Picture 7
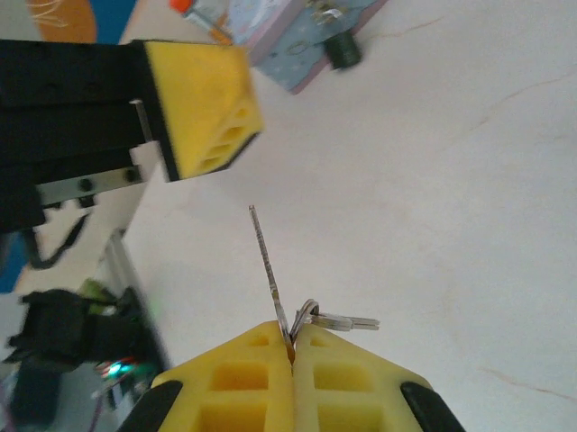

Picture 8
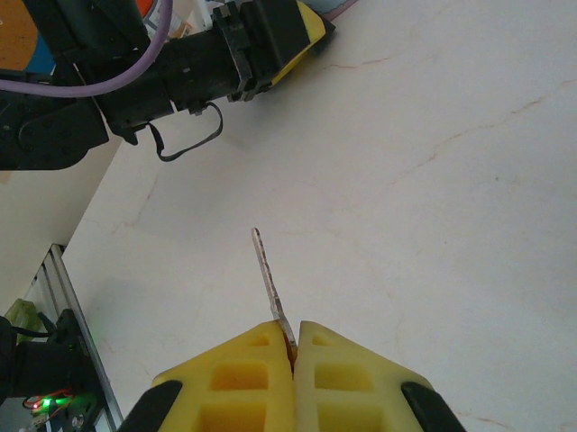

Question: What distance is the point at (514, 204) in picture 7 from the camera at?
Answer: approx. 197 millimeters

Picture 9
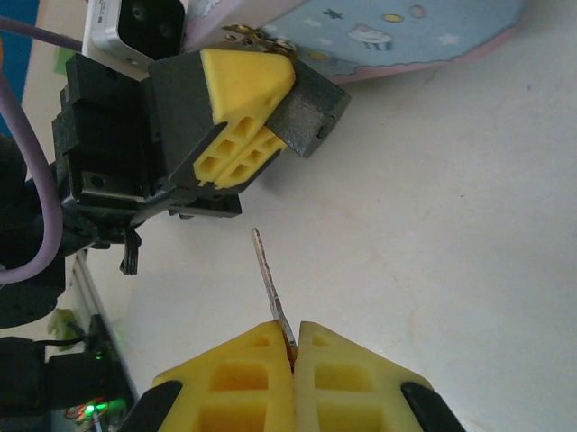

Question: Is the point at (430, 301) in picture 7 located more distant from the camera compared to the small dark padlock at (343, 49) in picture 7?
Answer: no

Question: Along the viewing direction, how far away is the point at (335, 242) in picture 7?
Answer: approx. 286 millimeters

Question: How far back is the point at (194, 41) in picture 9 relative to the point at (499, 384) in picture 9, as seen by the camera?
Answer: approx. 46 millimeters

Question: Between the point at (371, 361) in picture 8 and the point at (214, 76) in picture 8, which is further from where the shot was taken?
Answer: the point at (214, 76) in picture 8

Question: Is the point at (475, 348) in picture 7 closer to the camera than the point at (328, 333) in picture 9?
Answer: no

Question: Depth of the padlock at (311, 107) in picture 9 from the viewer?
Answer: approx. 149 millimeters

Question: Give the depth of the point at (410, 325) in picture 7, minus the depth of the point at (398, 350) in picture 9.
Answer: 58 millimeters

